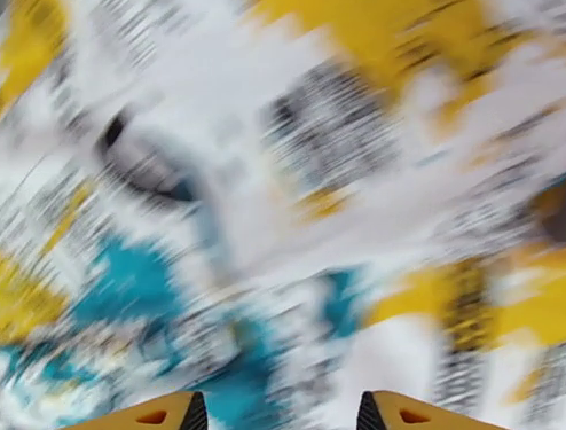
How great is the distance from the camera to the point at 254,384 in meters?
0.23

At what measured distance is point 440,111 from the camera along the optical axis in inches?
7.60

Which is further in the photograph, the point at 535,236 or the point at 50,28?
the point at 50,28

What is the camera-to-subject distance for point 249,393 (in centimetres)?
22.6

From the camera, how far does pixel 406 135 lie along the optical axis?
0.652ft

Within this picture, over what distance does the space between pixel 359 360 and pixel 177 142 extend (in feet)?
0.45

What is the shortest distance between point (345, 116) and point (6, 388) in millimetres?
300

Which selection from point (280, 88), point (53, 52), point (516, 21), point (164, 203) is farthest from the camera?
point (53, 52)

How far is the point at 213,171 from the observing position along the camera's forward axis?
0.760ft

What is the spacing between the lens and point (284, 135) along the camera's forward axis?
21.8cm

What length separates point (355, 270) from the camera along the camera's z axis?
0.21 meters

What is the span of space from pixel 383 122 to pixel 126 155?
13.7 cm

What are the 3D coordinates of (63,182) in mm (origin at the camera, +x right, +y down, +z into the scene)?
(-129, -17, 263)

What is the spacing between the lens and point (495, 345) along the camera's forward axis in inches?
7.33

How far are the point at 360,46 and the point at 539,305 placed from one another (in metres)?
0.14

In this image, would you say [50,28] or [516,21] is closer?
[516,21]

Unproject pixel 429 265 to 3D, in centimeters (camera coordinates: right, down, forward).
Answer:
(6.1, 2.2, 19.6)

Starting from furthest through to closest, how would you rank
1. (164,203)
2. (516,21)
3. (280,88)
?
1. (164,203)
2. (280,88)
3. (516,21)

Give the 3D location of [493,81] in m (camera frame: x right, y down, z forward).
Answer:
(0.089, -0.054, 0.184)

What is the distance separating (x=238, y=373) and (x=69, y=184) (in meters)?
0.14

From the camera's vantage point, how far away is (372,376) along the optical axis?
0.675 ft

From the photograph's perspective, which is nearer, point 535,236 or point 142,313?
point 535,236

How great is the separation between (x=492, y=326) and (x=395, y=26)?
13.6 centimetres
